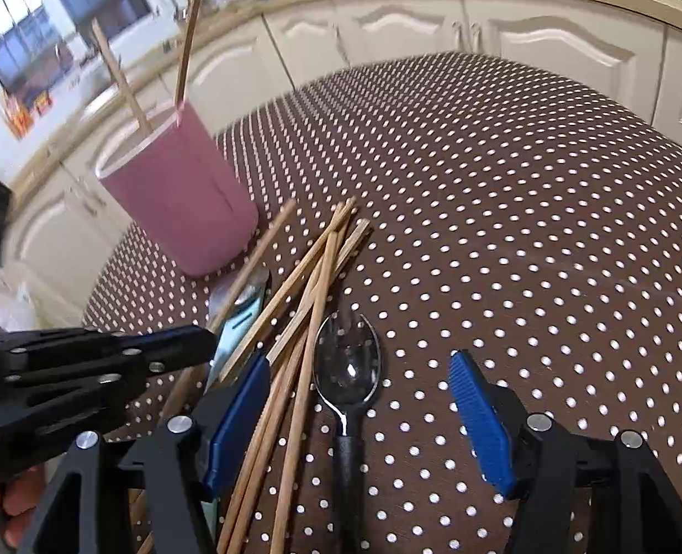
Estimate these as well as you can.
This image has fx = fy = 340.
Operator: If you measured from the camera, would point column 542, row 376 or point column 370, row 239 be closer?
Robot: Point column 542, row 376
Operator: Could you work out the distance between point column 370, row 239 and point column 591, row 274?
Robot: ~13.1 centimetres
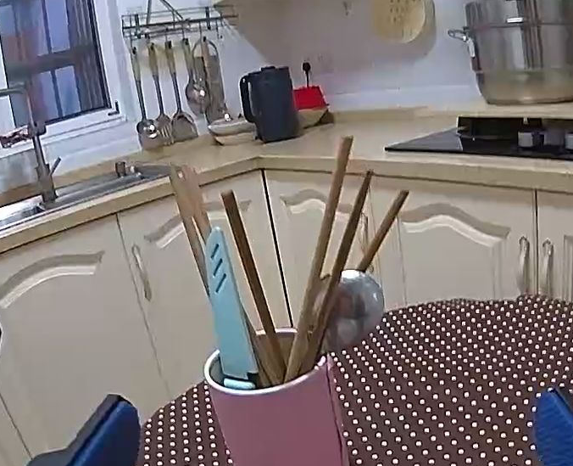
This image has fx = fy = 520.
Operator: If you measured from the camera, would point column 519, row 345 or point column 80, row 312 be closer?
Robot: Point column 519, row 345
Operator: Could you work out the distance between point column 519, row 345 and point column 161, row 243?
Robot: ~94.2 centimetres
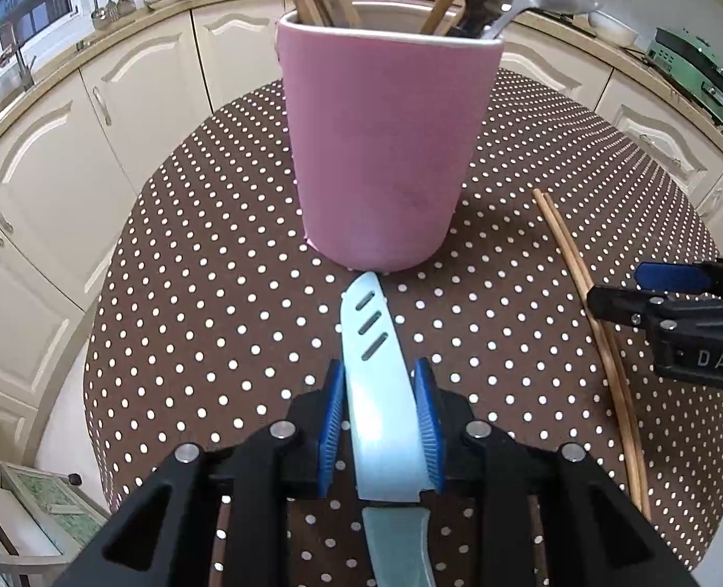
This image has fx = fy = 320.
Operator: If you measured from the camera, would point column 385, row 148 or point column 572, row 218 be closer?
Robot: Point column 385, row 148
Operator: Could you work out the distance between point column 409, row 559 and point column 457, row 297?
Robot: ~11.2 centimetres
